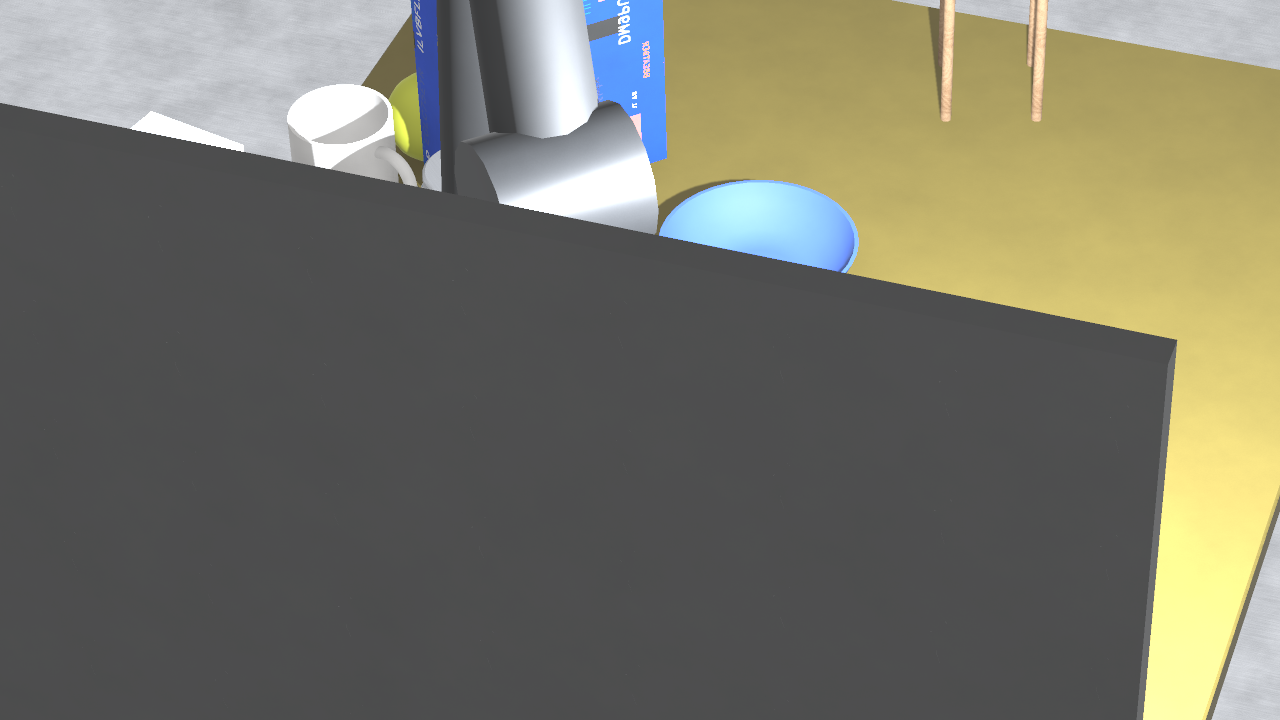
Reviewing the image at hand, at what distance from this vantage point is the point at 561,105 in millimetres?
2113

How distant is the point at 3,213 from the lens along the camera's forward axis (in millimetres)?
2022

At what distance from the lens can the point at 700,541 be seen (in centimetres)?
199.6

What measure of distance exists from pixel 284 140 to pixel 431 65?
1382mm

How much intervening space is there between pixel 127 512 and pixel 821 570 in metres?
0.435

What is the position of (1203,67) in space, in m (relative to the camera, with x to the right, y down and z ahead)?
(0.454, -0.236, 2.936)

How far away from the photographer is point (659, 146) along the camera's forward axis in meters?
2.851

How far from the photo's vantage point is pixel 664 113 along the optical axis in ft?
9.295

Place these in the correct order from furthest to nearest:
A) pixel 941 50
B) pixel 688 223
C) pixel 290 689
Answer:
pixel 941 50, pixel 688 223, pixel 290 689

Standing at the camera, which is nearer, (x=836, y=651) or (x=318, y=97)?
(x=836, y=651)

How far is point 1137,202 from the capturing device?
2804 millimetres

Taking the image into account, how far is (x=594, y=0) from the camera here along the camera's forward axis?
8.972ft

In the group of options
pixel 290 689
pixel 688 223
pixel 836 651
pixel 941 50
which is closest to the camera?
pixel 836 651

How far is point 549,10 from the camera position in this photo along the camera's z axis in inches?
83.40

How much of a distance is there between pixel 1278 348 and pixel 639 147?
73.6 centimetres

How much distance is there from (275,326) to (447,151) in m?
0.408

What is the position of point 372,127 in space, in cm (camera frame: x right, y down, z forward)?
(-20.7, -18.0, 282.2)

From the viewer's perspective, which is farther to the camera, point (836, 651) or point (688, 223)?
point (688, 223)

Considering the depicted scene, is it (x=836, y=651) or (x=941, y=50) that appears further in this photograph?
(x=941, y=50)

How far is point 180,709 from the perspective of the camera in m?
2.246

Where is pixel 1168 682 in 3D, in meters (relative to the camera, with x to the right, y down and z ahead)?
(0.350, 0.213, 2.412)

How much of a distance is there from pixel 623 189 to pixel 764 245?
66.8cm

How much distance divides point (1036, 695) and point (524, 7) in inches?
19.59
